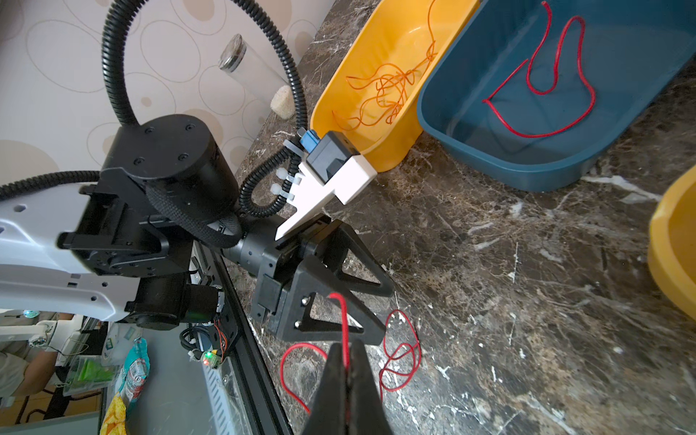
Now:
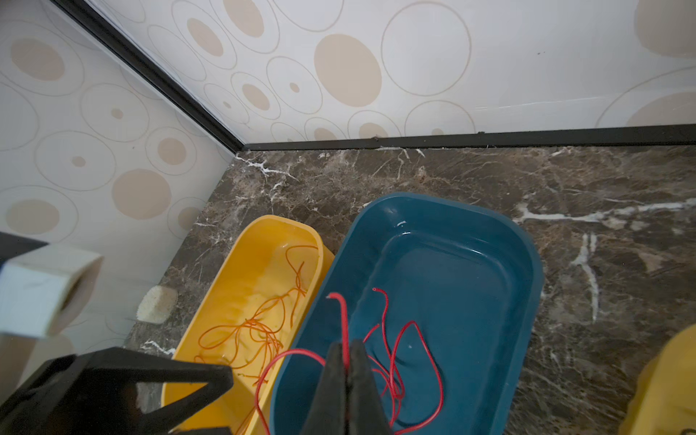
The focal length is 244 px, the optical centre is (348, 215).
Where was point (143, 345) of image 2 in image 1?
[273, 134]
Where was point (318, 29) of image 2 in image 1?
out of view
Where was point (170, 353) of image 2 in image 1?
[297, 135]
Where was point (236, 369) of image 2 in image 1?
[361, 129]
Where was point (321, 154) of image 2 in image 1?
out of view
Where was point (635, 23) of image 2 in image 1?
out of view
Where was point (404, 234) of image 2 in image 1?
out of view
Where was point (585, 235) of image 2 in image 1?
out of view
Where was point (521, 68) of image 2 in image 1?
out of view
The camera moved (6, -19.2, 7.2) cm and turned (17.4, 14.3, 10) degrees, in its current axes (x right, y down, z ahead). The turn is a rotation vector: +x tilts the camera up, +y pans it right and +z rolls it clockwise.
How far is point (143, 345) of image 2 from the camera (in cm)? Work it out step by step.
Match in image 1: (273, 134)
Lens distortion: small, but non-square pixels can throw off triangulation
Estimated depth ≈ 45.9 cm
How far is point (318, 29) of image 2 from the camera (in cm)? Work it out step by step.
Match in image 1: out of view, so can't triangulate
Estimated depth ≈ 31.0 cm
